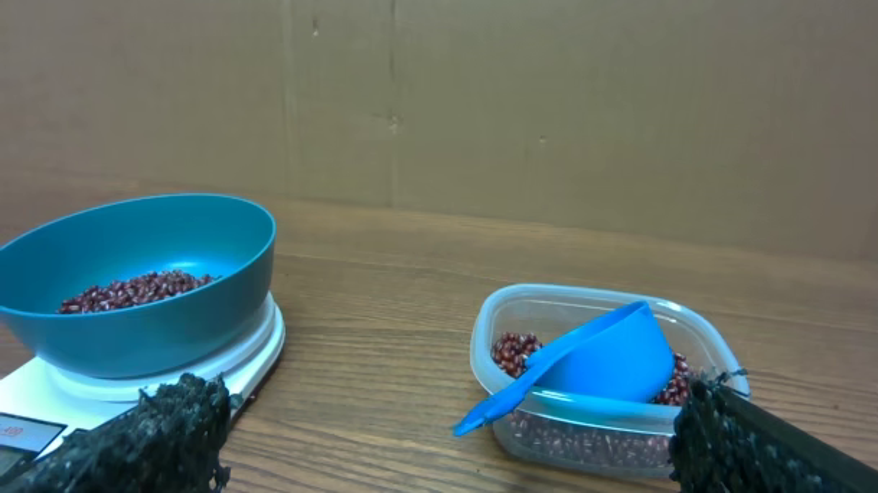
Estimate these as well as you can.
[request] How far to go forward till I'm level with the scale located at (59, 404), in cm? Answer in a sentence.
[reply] Measured along the approach axis, the fingertips are short of the scale located at (59, 404) by 14 cm.
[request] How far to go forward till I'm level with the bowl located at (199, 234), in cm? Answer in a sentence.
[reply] Measured along the approach axis, the fingertips are short of the bowl located at (199, 234) by 28 cm.
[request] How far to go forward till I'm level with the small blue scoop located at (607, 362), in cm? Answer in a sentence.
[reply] Measured along the approach axis, the fingertips are short of the small blue scoop located at (607, 362) by 13 cm.
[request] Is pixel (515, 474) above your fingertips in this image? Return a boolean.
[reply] False.
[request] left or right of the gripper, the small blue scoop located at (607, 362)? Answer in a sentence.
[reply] The side of the gripper that the small blue scoop located at (607, 362) is on is the right.
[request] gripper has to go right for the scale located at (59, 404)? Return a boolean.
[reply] False
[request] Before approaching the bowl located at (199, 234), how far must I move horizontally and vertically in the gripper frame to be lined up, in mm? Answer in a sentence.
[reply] The gripper should go 220 mm to the left and 95 mm down.
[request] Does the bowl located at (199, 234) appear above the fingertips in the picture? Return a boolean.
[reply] True.
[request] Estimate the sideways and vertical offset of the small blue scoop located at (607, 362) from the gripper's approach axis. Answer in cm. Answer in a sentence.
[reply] Move the gripper 8 cm to the right and 10 cm down.
